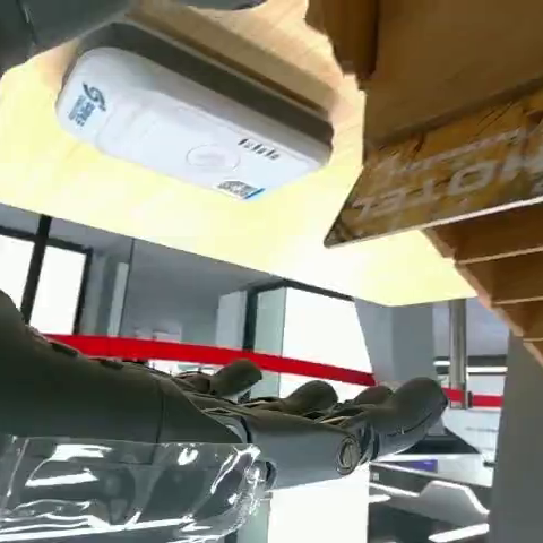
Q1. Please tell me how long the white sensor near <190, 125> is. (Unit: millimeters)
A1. Measured end to end, the white sensor near <190, 125> is approximately 123 mm.

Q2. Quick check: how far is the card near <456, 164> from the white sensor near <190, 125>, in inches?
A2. The straight-line distance between the card near <456, 164> and the white sensor near <190, 125> is 6.4 in.

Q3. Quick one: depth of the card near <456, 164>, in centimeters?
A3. From the viewpoint of this photo, the card near <456, 164> is 10.2 cm away.

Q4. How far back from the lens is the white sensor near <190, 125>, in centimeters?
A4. From the viewpoint of this photo, the white sensor near <190, 125> is 22.9 cm away.

